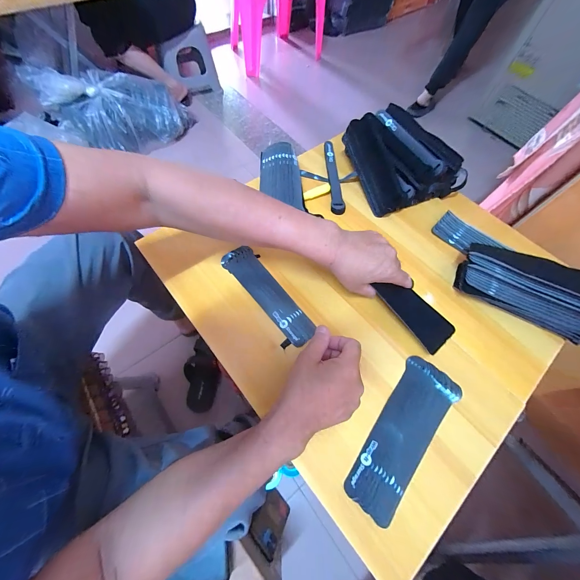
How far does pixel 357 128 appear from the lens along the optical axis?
0.507 metres

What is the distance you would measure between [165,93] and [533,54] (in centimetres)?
176.6

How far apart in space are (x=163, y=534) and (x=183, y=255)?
35.9 centimetres

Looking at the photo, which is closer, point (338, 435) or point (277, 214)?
point (277, 214)

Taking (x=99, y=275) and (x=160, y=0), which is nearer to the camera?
(x=99, y=275)

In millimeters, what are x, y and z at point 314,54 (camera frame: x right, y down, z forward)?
(178, -1689, 1776)

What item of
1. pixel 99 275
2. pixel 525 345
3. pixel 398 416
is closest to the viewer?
pixel 398 416

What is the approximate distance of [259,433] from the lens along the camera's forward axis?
25.6cm

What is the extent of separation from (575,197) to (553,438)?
0.660 metres

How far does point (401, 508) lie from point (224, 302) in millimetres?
356

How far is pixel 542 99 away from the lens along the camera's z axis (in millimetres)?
1258

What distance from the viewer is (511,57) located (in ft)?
4.035

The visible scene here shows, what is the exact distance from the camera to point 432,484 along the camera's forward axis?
307 millimetres

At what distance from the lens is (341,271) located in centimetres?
33.9

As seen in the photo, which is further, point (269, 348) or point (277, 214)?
point (269, 348)

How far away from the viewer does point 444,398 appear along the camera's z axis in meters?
0.342

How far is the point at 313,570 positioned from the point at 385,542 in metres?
0.680

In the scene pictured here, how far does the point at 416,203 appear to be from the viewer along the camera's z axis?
51.4 centimetres

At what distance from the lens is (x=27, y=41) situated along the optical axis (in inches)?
53.02

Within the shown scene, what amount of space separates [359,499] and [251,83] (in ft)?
7.160

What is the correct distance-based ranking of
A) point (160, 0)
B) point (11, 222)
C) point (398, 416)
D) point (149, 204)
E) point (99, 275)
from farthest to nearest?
point (160, 0) → point (99, 275) → point (398, 416) → point (149, 204) → point (11, 222)

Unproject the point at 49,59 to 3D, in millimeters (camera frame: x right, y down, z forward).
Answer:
(-1348, -1294, 1390)

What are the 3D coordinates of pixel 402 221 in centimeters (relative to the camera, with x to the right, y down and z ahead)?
(22.6, -13.8, 49.9)
